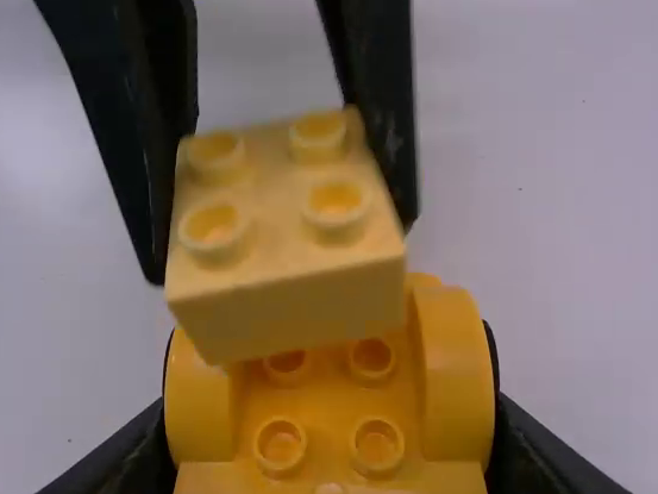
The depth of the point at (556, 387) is 10.5 cm.
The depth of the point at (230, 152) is 7.2 cm.
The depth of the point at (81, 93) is 6.2 cm.
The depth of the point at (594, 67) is 19.4 cm.
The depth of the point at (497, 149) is 16.1 cm.
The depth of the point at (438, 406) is 7.4 cm.
